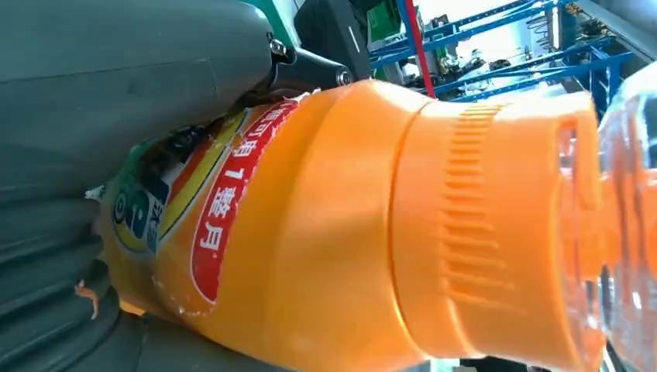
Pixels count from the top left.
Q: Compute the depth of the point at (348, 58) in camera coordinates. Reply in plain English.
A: Looking through the camera, the point at (348, 58) is about 87.3cm away.
